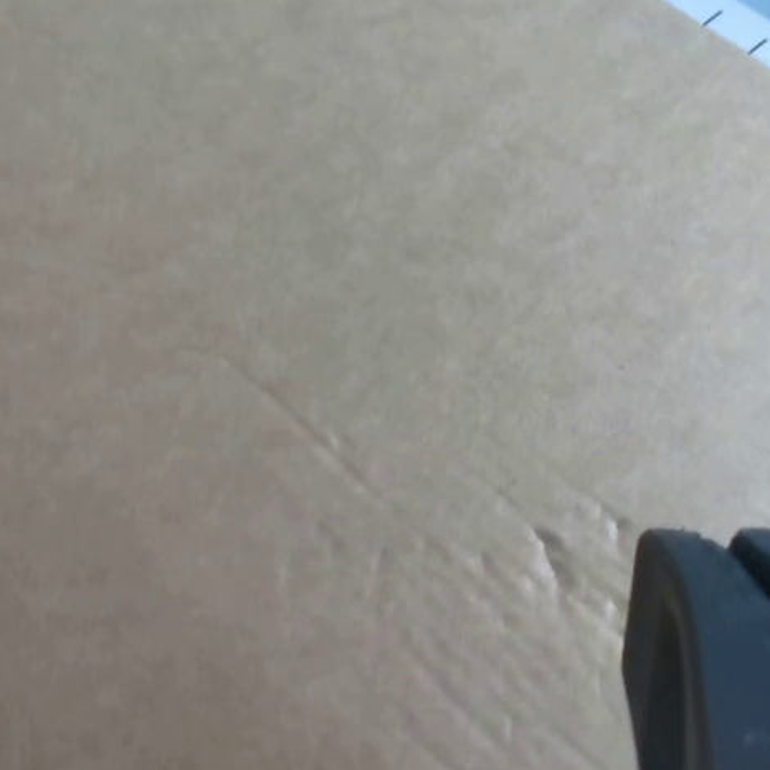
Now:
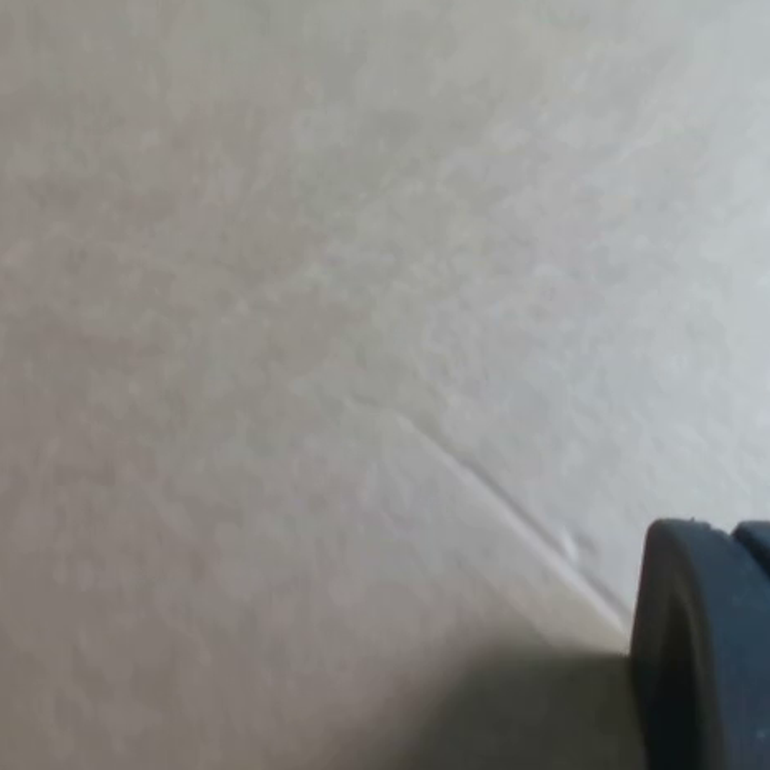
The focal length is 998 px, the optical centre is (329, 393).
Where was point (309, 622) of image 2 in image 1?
[400, 649]
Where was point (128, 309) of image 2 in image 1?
[264, 432]
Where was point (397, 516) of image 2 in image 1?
[464, 570]
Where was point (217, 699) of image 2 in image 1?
[336, 704]
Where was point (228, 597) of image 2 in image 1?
[342, 634]
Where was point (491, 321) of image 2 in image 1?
[539, 415]
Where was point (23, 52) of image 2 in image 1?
[185, 249]
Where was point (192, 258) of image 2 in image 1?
[308, 389]
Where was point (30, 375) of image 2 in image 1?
[201, 485]
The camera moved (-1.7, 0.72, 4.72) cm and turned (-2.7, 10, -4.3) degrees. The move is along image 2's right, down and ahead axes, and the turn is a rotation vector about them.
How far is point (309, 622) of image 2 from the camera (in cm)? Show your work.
Match in image 1: (400, 649)
Lens distortion: small
With the camera's turn undone = (400, 649) rotated by (2.7, -10, 4.3) degrees = (208, 598)
Parallax in x = 208 − 309 = -101 px
Pixels from centre = 208 − 329 = -121 px
Depth = (focal length × move right − pixels from centre × move ahead) ÷ parallax = (998 × (-1.7) − (-121) × 4.72) ÷ (-101) = (-1696.6 − (-571.12)) ÷ (-101) = -1125.48 ÷ (-101) = 11.1 cm
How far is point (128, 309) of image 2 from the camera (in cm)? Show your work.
Match in image 1: (264, 432)
Lens distortion: small
With the camera's turn undone = (264, 432) rotated by (2.7, -10, 4.3) degrees = (84, 374)
Parallax in y = 374 − 309 = 65 px
Pixels from centre = 374 − 393 = -19 px
Depth = (focal length × move down − pixels from centre × move ahead) ÷ parallax = (998 × 0.72 − (-19) × 4.72) ÷ 65 = (718.56 − (-89.68)) ÷ 65 = 808.24 ÷ 65 = 12.4 cm
